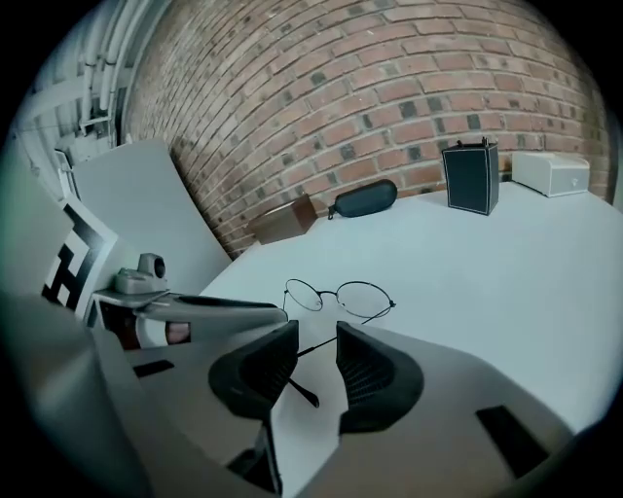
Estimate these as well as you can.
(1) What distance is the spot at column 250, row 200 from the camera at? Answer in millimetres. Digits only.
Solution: 584
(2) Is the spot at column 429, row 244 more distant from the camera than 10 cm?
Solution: Yep.
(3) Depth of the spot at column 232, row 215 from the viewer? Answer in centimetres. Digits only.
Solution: 67.5
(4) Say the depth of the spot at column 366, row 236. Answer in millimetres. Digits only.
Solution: 284
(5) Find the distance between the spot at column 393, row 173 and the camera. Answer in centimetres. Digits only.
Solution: 35.7
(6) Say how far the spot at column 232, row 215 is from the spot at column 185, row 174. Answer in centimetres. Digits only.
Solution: 41.2
